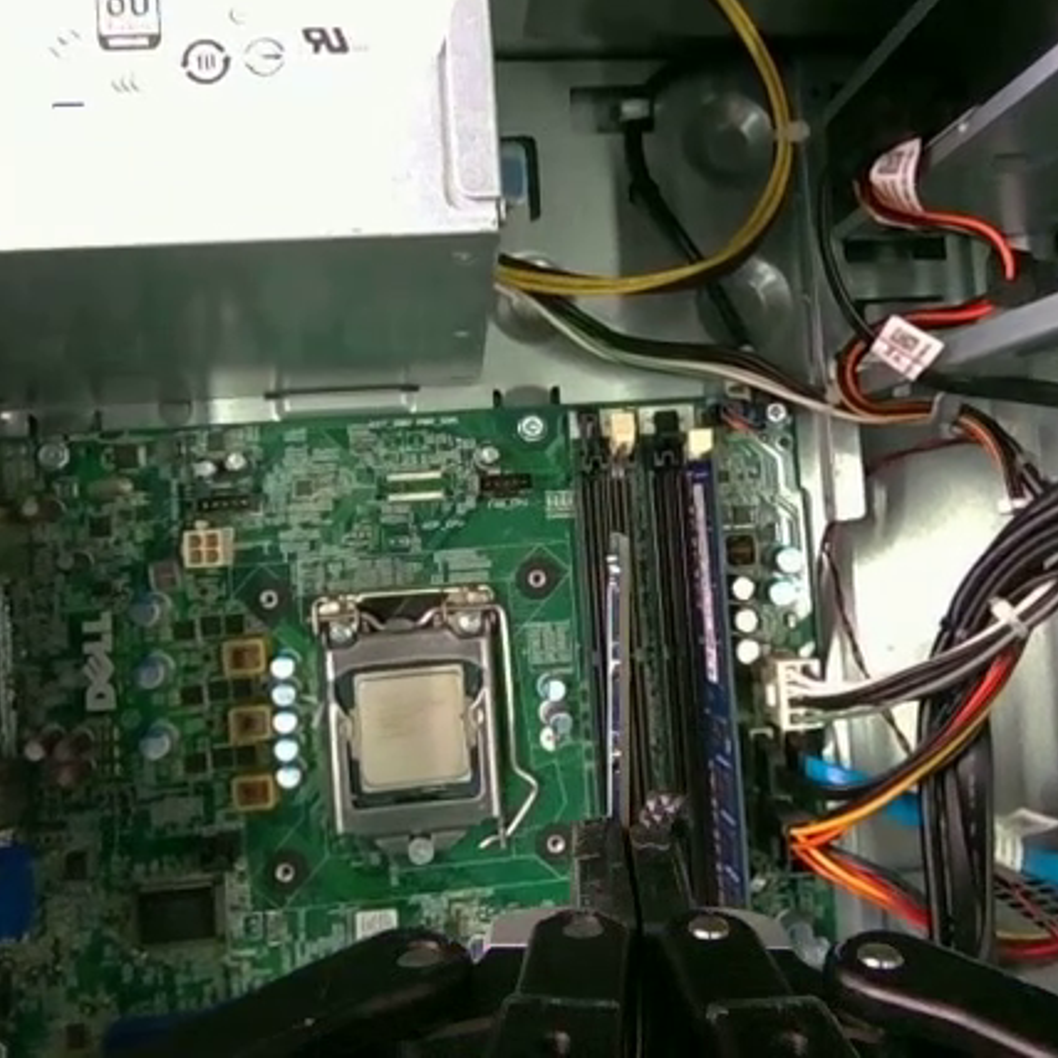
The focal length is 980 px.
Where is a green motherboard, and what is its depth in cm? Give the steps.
Position in the image: (249, 610)
Opposite edges: (11, 747), (598, 715)
Apparent size = sqrt((598 - 11)^2 + (747 - 715)^2) = 588 px
True size ≈ 16.0 cm
Distance from the camera = focal length * true size / apparent size = 980 * 16.0 / 588 = 26.7 cm
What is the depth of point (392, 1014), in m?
0.098
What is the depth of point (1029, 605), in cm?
23.8
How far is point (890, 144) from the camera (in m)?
0.243
